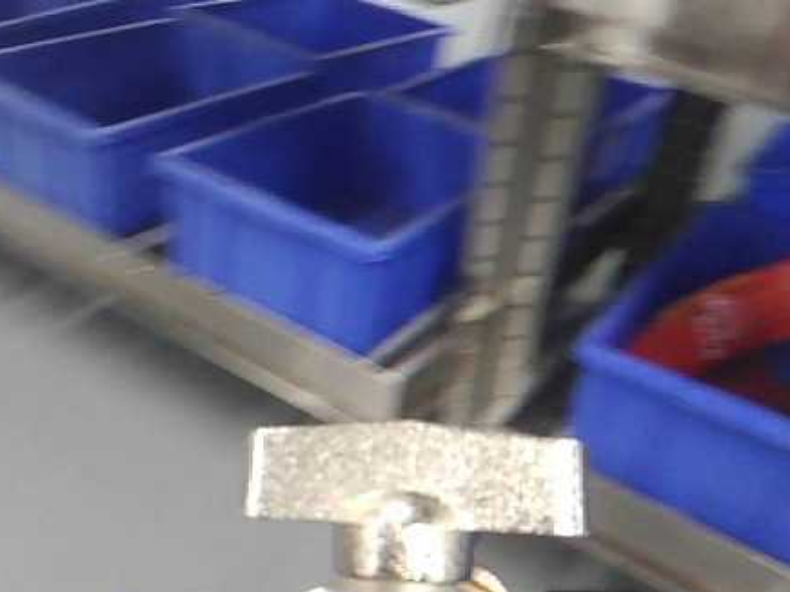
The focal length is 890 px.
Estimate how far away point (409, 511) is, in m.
0.10
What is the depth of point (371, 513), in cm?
10.5
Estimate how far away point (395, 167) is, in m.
1.70
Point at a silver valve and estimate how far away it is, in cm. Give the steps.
Pixel: (409, 489)
Edge pixels: (248, 492), (583, 510)
Size in pixels = √((583 − 248)² + (510 − 492)²) = 335 px
Actual size ≈ 4.0 cm
Depth = focal length × actual size / size in pixels = 890 × 4.0 / 335 = 10.6 cm
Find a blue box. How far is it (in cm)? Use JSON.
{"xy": [347, 244], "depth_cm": 96.1}
